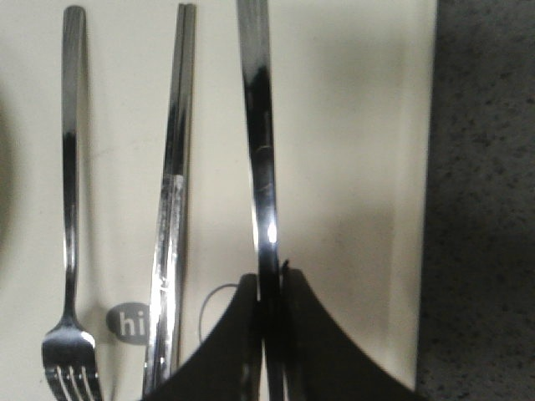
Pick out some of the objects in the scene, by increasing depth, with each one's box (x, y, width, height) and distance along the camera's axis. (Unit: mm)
1. silver fork: [42, 7, 60, 394]; 171 mm
2. white tray: [0, 0, 436, 401]; 172 mm

